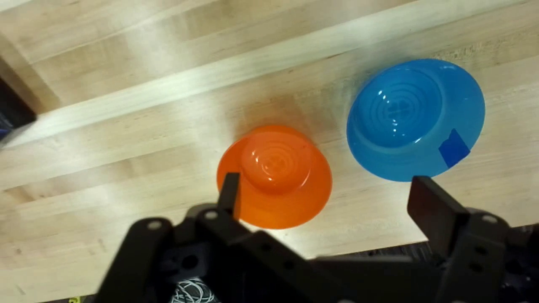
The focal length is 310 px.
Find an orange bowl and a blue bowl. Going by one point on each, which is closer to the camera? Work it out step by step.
Orange bowl: pixel (276, 185), depth ≈ 37.2 cm
Blue bowl: pixel (415, 119), depth ≈ 32.6 cm
Comparison: 32.6 < 37.2
Closer: blue bowl
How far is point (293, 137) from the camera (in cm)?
34.2
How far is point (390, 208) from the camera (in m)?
0.385
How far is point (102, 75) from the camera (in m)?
0.333
